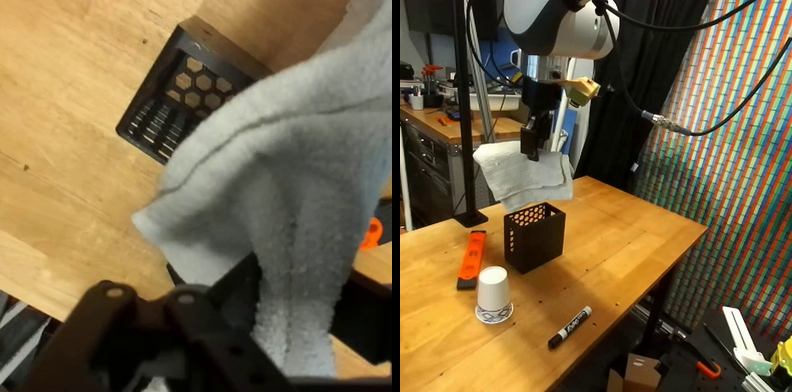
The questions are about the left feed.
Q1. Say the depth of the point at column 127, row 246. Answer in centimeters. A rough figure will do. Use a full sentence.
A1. The point at column 127, row 246 appears at a camera distance of 49cm.

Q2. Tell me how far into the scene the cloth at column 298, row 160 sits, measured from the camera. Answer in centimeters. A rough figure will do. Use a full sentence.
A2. Seen from the camera, the cloth at column 298, row 160 lies at a depth of 14cm.

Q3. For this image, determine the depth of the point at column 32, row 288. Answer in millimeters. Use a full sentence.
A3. The z-distance from the camera to the point at column 32, row 288 is 522mm.

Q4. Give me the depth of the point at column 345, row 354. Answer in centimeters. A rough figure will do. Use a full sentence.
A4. The range from the camera to the point at column 345, row 354 is 52cm.

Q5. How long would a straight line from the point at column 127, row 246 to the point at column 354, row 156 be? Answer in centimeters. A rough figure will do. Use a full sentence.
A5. The point at column 354, row 156 lies at a distance from the point at column 127, row 246 of about 38cm.

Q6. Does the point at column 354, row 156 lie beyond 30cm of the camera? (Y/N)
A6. N

